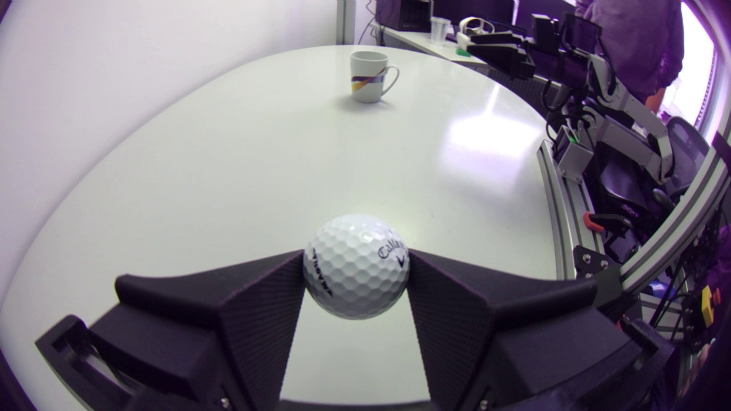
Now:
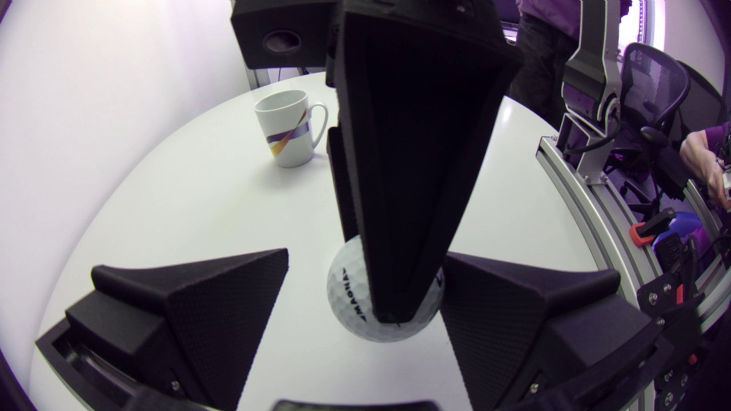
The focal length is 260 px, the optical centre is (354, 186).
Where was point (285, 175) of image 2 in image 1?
[356, 107]
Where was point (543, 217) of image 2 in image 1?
[523, 186]
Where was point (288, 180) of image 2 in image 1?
[357, 112]
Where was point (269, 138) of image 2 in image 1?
[354, 77]
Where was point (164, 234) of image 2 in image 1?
[256, 117]
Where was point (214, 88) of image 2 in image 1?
[304, 33]
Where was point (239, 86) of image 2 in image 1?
[326, 36]
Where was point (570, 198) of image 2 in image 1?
[548, 183]
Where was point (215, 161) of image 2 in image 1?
[304, 84]
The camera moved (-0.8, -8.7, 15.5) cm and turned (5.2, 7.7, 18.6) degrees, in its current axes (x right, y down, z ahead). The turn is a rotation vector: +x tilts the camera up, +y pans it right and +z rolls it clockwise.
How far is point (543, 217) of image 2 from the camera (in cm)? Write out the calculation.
In image 1: (523, 186)
Lens distortion: too large to triangulate
Estimated depth ≈ 25.4 cm
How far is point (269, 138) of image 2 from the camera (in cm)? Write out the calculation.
In image 1: (354, 77)
Lens distortion: too large to triangulate
Estimated depth ≈ 35.3 cm
